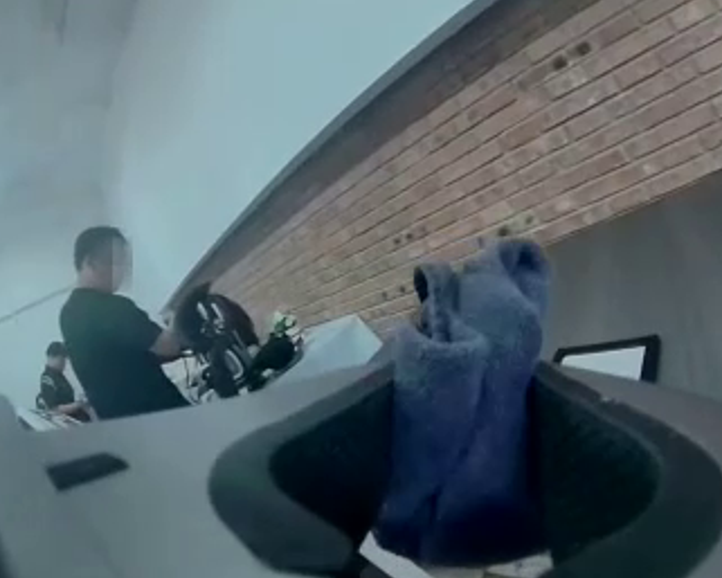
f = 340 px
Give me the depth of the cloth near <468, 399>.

~3.8 in

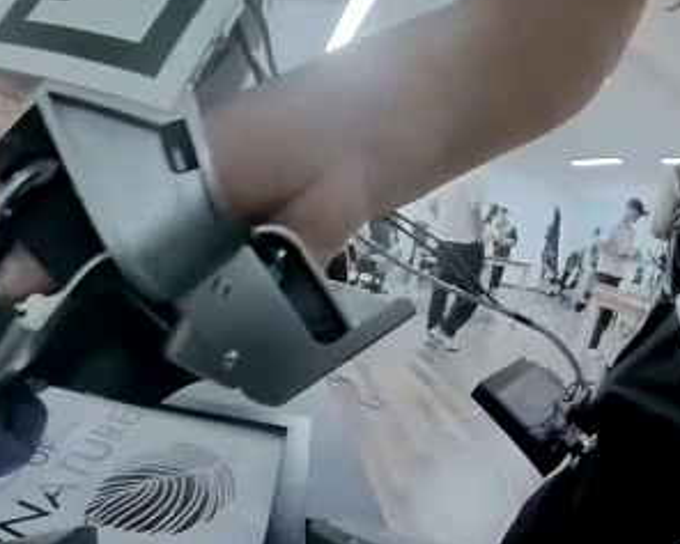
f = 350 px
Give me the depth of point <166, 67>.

~3.4 in

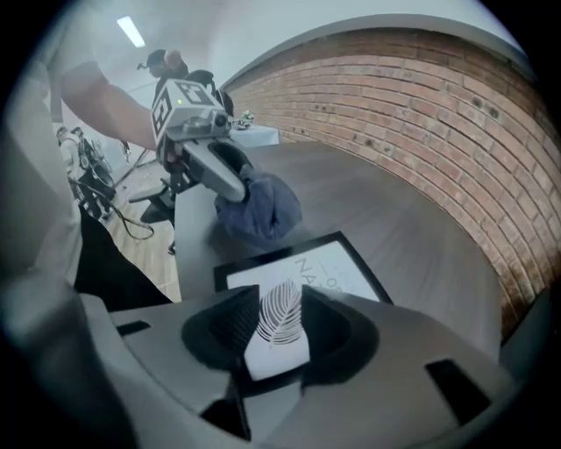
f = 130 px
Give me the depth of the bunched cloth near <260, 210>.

~5.5 in

